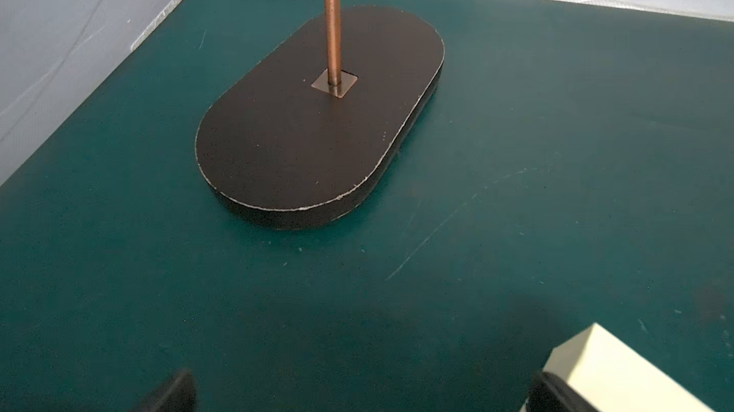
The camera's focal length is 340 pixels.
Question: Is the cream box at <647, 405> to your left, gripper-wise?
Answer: No.

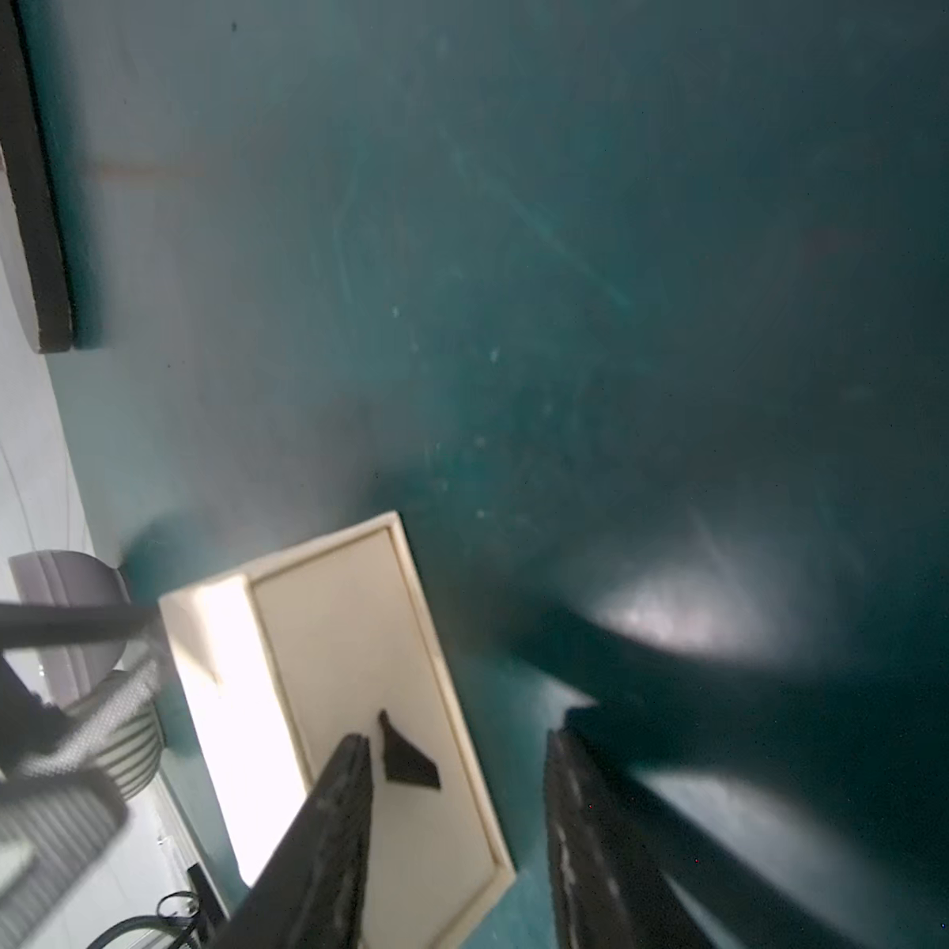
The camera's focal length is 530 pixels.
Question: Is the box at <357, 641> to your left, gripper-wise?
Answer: Yes.

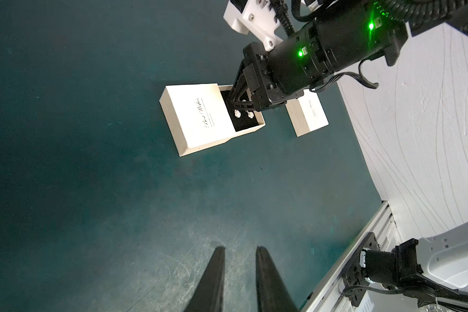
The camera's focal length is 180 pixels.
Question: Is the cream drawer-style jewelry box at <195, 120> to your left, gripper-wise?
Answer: Yes.

